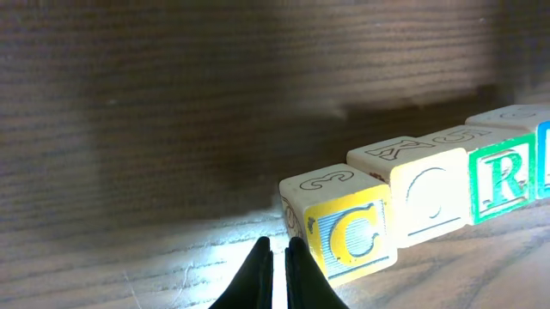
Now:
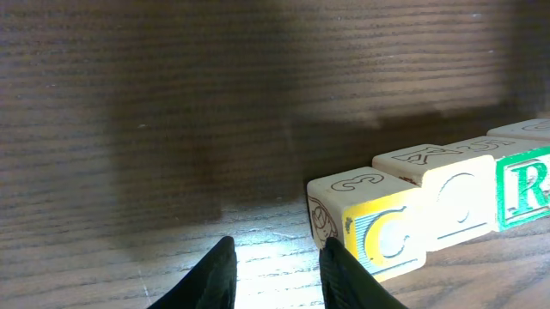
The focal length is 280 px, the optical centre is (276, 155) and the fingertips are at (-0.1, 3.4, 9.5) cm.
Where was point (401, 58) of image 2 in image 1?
[389, 27]
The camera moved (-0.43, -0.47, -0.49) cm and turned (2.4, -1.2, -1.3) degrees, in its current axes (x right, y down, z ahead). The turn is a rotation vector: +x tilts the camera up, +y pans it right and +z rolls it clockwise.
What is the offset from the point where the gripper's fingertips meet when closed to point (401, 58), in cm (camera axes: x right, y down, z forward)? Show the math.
In image 1: (389, 27)
Lens distortion: small
Corrected for the turn = (389, 27) rotated by (-2.4, 1.2, 1.3) degrees = (397, 42)
Parallax in y = 42 − 58 = -16 px
Pixels from centre = 42 − 155 = -113 px
Depth = (focal length × move down − pixels from centre × move ahead) / parallax = (280 × (-0.47) − (-113) × (-0.49)) / (-16) = (-131.6 − 55.37) / (-16) = -186.97 / (-16) = 11.7 cm
Right of the camera = (x − centre x) × depth / focal length = (401 − 276) × 11.7 / 280 = 5.2 cm
Down from the camera = (y − centre y) × depth / focal length = (58 − 155) × 11.7 / 280 = -4.1 cm
From the fingertips = (right, down, depth) − fingertips = (5.2, -4.1, 11.7) − (-0.1, 3.4, 9.5) = (5.3, -7.5, 2.2) cm
Between the fingers? no
